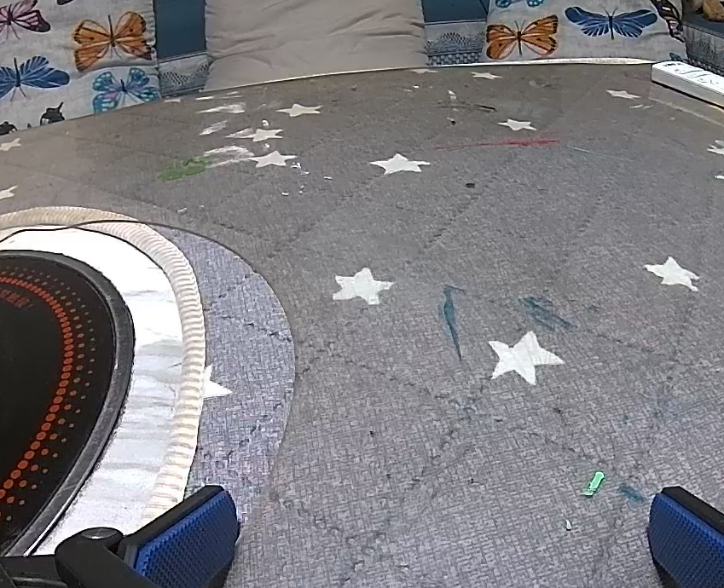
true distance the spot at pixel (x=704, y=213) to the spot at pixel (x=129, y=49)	1.63 m
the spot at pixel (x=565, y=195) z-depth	0.31 m
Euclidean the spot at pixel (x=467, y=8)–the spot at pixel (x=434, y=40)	0.16 m
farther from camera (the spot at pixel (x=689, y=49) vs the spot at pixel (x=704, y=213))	the spot at pixel (x=689, y=49)
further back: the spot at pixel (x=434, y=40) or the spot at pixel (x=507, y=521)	the spot at pixel (x=434, y=40)
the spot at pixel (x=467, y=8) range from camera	1.81 m
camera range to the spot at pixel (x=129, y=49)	1.56 m
